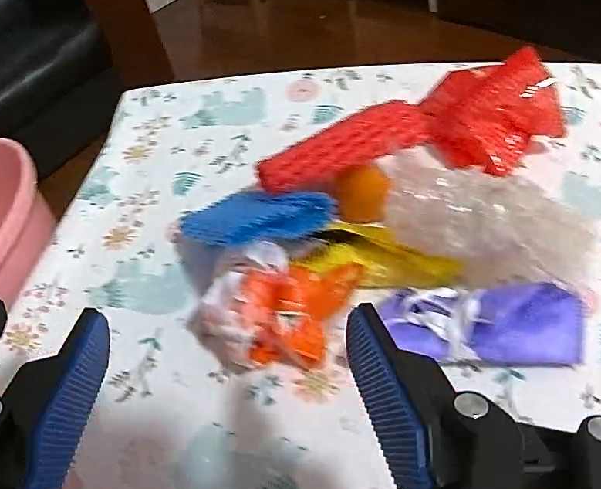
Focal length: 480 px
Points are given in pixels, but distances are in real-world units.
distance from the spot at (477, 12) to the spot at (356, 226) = 132.3 centimeters
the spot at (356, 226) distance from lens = 23.0 centimeters
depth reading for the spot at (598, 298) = 20.4 centimeters
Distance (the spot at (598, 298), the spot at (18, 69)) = 124.3 centimeters
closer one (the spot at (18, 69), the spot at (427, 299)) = the spot at (427, 299)
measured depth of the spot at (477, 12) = 124.5 centimeters
